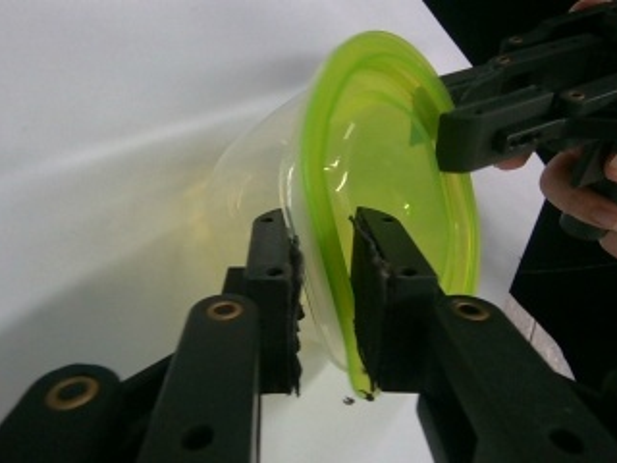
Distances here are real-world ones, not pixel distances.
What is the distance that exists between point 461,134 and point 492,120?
1.1 cm

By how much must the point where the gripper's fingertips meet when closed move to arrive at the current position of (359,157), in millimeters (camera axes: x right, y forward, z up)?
(15, 33, 33)

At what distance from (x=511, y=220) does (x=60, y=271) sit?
337 mm

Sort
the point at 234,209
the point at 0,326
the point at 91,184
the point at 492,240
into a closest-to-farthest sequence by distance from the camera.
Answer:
the point at 0,326
the point at 91,184
the point at 234,209
the point at 492,240

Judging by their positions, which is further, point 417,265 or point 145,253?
point 145,253

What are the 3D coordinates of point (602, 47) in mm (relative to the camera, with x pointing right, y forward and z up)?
(119, 176, 75)

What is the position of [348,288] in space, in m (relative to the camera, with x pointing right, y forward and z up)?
(0.009, 0.097, -0.013)

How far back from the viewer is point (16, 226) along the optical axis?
12.1cm

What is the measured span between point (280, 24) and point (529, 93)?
172mm

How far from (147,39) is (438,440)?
0.197 m

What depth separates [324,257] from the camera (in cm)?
9.6

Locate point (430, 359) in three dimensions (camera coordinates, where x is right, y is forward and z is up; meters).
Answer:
(0.020, 0.071, -0.021)

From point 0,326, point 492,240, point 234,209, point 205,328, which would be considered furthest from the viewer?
point 492,240

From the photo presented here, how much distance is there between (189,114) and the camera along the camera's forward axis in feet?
0.607

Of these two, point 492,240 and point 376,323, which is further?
point 492,240

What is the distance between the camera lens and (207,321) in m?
0.065

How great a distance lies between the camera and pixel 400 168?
159mm

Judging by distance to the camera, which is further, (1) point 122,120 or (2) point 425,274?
(1) point 122,120

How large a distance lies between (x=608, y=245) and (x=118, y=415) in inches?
11.00

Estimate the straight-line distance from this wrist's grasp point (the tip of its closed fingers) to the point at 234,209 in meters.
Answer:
0.071

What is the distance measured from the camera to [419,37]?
1.350 feet

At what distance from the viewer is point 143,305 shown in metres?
0.135

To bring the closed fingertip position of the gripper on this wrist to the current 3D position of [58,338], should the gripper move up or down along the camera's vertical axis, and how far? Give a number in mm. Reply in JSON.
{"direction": "down", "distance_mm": 23}

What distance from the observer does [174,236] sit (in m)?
0.153

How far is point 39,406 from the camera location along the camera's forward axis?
0.169ft

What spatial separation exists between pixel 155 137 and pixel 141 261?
0.056m

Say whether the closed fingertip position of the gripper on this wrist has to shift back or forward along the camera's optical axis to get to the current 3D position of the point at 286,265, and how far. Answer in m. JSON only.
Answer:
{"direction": "back", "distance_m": 0.034}
